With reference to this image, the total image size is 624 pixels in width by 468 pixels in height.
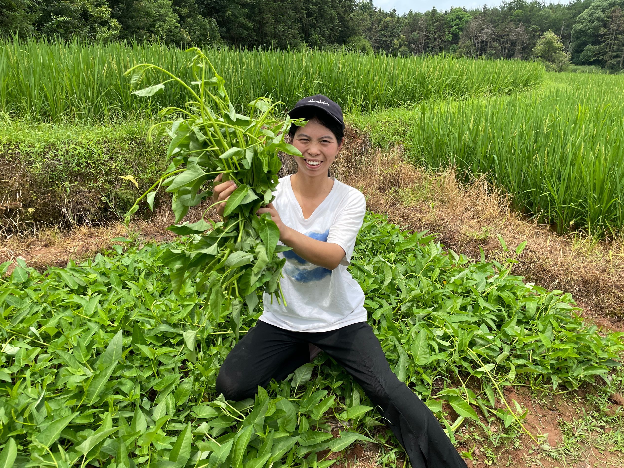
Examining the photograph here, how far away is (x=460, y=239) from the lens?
10.2 ft

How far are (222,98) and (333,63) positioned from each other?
5.09 m

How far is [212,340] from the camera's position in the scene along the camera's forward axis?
6.42 feet

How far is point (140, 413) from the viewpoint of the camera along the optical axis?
1.37m

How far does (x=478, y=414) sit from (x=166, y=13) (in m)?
17.3

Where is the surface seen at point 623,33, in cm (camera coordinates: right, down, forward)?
(3698, -2373, 4434)

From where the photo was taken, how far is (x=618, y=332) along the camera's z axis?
82.8 inches

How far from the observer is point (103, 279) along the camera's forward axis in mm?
2303

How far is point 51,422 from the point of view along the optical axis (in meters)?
1.23

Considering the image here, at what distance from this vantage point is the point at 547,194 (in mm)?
3250

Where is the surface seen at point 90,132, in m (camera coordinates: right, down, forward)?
(-2.10, -0.96, 3.54)

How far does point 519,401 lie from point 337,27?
32.4 metres

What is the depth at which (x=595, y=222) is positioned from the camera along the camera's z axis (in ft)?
9.77

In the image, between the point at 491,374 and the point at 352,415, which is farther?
the point at 491,374

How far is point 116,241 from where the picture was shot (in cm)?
299

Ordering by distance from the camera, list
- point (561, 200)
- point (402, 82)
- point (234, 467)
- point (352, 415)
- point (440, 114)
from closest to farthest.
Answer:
point (234, 467)
point (352, 415)
point (561, 200)
point (440, 114)
point (402, 82)

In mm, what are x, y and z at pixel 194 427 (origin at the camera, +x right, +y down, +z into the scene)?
(-466, 769, 1483)

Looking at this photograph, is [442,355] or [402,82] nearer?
[442,355]

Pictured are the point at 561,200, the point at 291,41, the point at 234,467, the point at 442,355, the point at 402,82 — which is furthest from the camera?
the point at 291,41

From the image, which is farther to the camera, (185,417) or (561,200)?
(561,200)

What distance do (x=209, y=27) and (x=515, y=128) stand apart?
17.5 metres

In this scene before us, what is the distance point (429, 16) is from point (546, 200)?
252 ft

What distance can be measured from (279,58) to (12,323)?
491 centimetres
